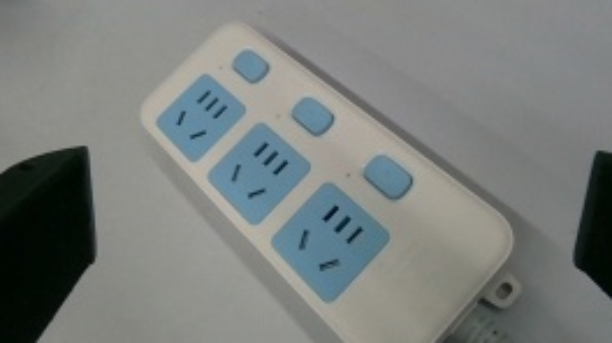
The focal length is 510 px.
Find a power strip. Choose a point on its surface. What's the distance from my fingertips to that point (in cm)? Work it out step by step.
Where the fingertips would meet: at (321, 154), depth ~ 11.2 cm
Power strip: at (383, 242), depth ~ 18.2 cm
Forward = object depth - fingertip depth = 18.2 - 11.2 = 7.0 cm
Right of the fingertips ~ 2.8 cm
Down from the fingertips ~ 3.6 cm
Straight-line distance = sqrt(forward**2 + right**2 + down**2) = sqrt(7.0**2 + 2.8**2 + 3.6**2) = 8.4 cm
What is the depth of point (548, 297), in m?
0.18
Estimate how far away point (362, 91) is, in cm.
24.5
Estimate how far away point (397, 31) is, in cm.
25.4
